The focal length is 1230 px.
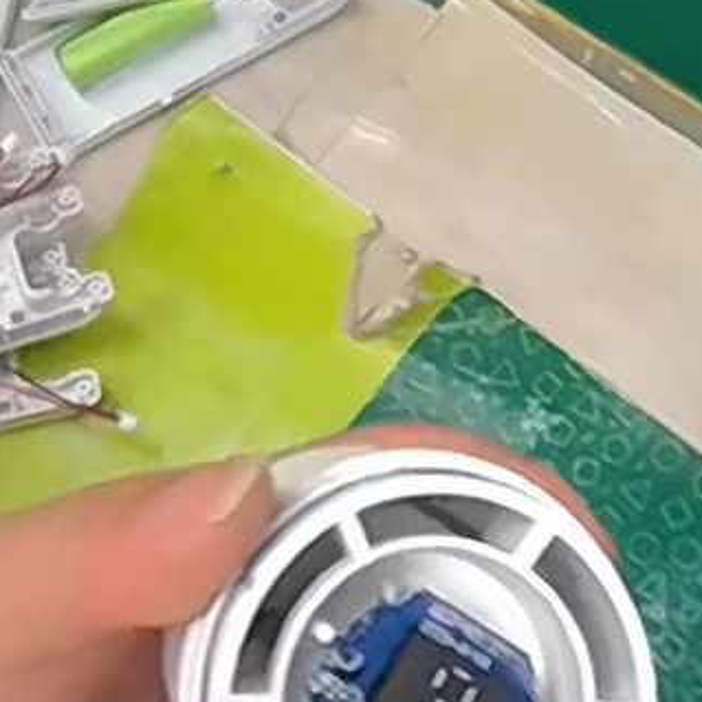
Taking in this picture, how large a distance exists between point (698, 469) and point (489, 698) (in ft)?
0.667

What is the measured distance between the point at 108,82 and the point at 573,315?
0.498 feet

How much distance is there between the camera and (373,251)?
35.3 cm

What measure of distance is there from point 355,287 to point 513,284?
0.148 ft

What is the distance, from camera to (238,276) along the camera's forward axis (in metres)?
0.347

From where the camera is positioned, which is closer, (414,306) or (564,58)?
(414,306)

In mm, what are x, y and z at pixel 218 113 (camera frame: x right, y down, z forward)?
(-39, -71, 358)

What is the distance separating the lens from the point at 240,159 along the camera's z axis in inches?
13.99

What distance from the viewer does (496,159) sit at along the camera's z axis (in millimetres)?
365

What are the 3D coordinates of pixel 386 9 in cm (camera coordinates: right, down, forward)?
(1.1, -10.5, 37.0)

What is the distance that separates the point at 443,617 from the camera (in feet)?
0.495

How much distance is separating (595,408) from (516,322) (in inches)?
1.23

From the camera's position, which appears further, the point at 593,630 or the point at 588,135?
the point at 588,135

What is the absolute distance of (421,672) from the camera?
0.149 meters

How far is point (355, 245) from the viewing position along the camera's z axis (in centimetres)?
35.3

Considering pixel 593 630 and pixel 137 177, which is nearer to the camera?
pixel 593 630

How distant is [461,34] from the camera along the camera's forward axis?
0.374m

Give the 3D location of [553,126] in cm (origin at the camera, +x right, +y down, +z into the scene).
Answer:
(6.1, -6.8, 37.0)

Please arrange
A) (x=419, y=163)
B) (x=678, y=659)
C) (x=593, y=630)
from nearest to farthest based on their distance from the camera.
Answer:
(x=593, y=630), (x=678, y=659), (x=419, y=163)

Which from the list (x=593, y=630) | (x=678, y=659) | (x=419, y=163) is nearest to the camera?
(x=593, y=630)

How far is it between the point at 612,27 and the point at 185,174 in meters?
0.588

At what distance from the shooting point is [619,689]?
0.506 feet

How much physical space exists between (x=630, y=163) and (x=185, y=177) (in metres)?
0.132
